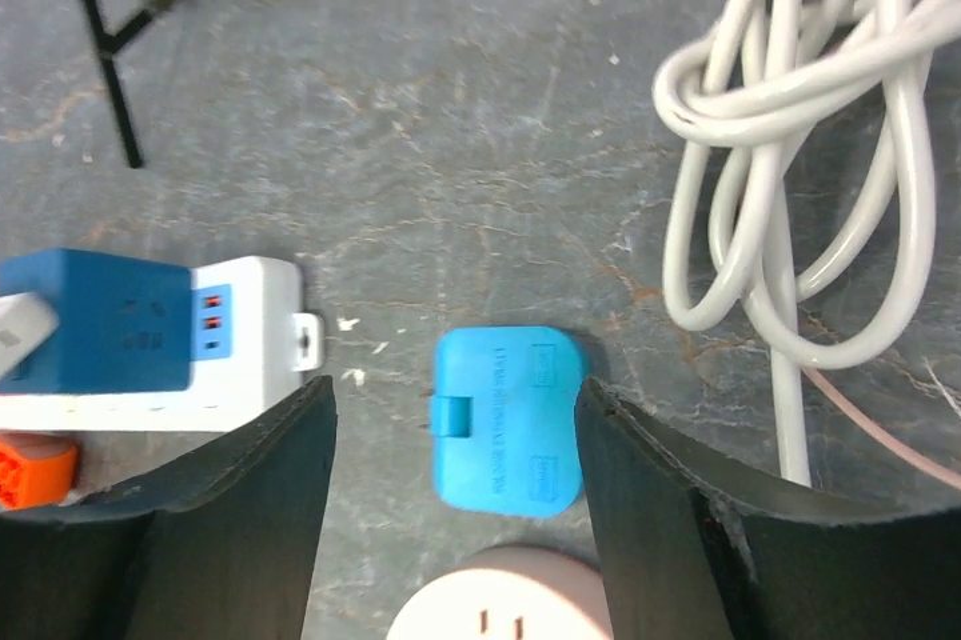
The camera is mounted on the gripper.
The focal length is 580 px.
Suppose the picture is rotated 270 degrees counterclockwise. Is the white power strip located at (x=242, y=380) then in the bottom or top half? top
Moving from the white power strip to the white plug located at (x=525, y=594), does the horizontal pixel coordinate increase? yes
If a spotlight sweeping sideways lit the blue cube plug located at (x=116, y=350) first and then the white plug located at (x=525, y=594), which way was it moving, left or right? right
